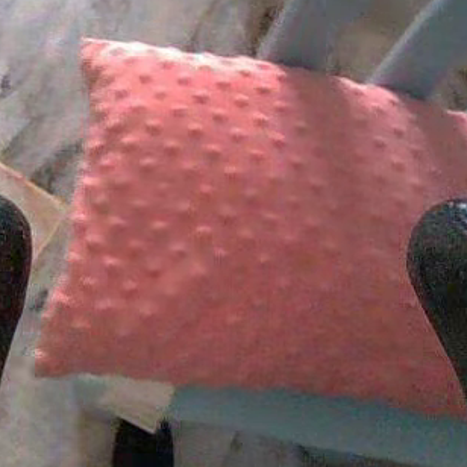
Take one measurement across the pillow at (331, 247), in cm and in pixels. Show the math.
True size ≈ 21.2 cm
Endpoints: (312, 393), (354, 82)
Size in the image = √((354 - 312)² + (393 - 82)²) = 314 px
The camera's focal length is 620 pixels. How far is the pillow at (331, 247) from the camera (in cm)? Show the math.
Distance = focal length · true size / size in the image = 620 · 21.2 / 314 = 41.9 cm
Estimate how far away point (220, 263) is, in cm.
38.0
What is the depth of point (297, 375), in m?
0.388
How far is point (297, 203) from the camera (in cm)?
38.9
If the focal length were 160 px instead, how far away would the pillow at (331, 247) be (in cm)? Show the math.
Distance = focal length · true size / size in the image = 160 · 21.2 / 314 = 10.8 cm
